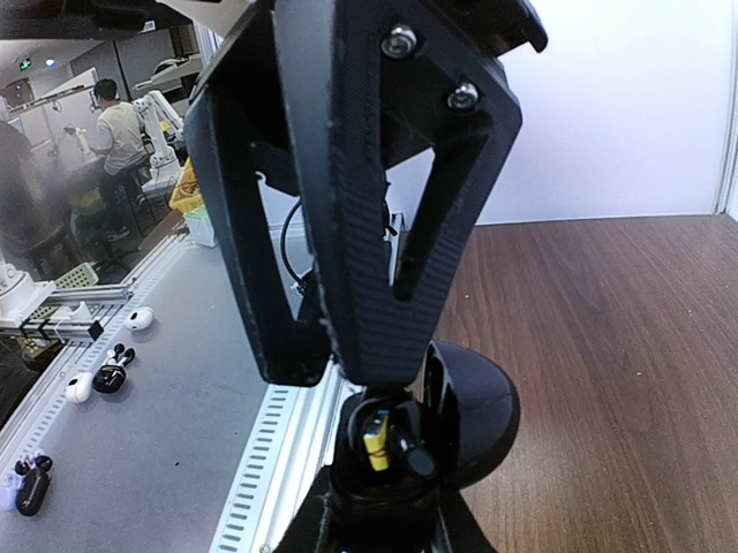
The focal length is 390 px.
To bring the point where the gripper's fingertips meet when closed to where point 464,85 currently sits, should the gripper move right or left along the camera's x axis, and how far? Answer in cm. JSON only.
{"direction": "right", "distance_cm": 1.8}

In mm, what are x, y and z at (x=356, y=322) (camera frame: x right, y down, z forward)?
(-3, 7, 61)

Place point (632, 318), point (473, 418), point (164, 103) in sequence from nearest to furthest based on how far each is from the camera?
point (473, 418) → point (632, 318) → point (164, 103)

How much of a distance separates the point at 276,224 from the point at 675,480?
76.7 centimetres

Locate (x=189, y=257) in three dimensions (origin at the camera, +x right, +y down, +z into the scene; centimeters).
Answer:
(-38.6, -3.4, 75.5)

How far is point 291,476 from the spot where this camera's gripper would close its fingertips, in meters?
0.28

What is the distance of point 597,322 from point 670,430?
0.564ft

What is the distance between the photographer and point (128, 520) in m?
0.29

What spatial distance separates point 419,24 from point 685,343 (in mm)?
490

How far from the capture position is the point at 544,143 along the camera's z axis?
24.33 inches

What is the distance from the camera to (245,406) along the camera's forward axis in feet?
1.34

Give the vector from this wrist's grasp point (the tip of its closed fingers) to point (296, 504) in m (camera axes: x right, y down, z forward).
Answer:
(-0.071, 0.150, 0.210)

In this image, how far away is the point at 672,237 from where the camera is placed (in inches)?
21.45

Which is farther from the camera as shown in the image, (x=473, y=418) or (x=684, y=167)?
(x=684, y=167)

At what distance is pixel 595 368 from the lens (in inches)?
14.64

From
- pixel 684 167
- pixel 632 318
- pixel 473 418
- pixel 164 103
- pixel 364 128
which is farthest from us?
pixel 164 103

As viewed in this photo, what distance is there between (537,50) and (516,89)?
0.57m

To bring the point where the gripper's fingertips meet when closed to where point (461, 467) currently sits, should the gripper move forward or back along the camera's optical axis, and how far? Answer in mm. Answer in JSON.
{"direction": "back", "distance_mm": 18}

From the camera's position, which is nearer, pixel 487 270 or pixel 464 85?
pixel 464 85

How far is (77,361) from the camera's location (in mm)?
512

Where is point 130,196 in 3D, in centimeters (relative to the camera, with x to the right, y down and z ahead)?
(-162.5, -51.6, 222.7)

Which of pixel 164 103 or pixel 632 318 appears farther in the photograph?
pixel 164 103

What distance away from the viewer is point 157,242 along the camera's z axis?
87.1 centimetres

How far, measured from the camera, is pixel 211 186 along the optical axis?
0.09 meters

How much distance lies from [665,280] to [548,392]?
289 mm

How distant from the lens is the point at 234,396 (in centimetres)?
42.3

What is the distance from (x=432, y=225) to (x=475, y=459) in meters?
0.05
